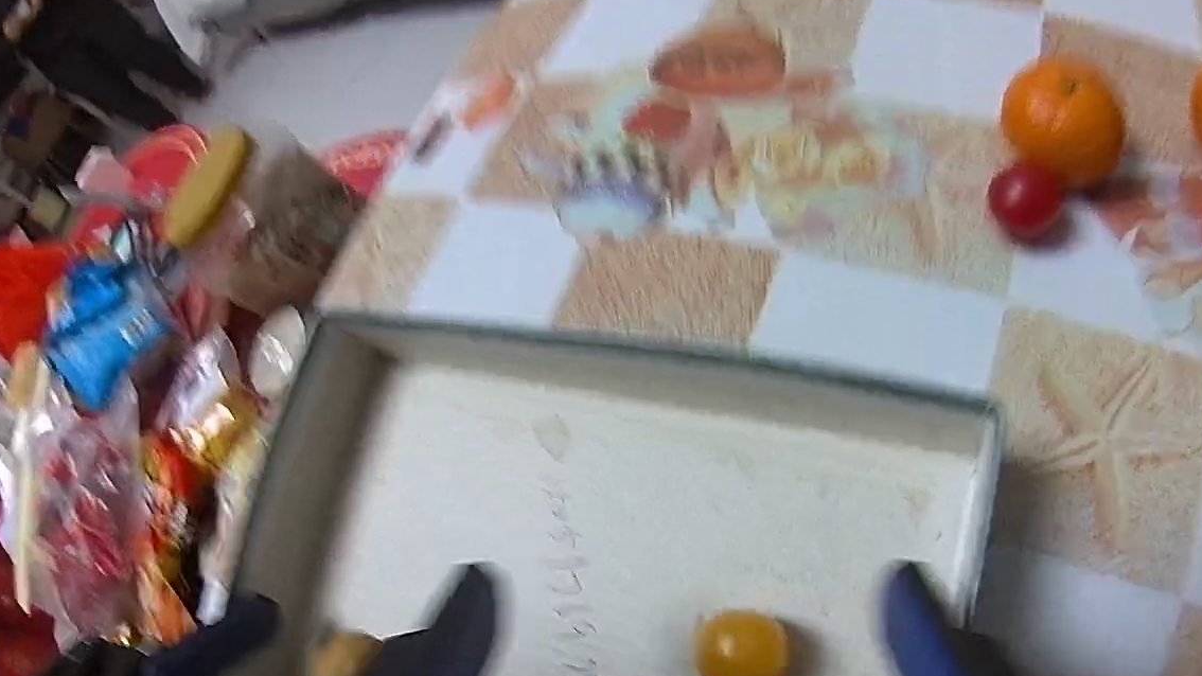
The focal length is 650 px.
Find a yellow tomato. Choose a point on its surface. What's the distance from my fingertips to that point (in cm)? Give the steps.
Where the fingertips would meet: at (694, 585), depth ≈ 12.9 cm
Yellow tomato: at (737, 652), depth ≈ 13.4 cm
Forward = object depth − fingertip depth = 13.4 − 12.9 = 0.5 cm
Right of the fingertips ≈ 0.9 cm
Down from the fingertips ≈ 1.7 cm
Straight-line distance = √(forward² + right² + down²) = √(0.5² + 0.9² + 1.7²) = 2.0 cm
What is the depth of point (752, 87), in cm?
21.1
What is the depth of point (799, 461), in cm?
16.2
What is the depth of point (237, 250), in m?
0.403
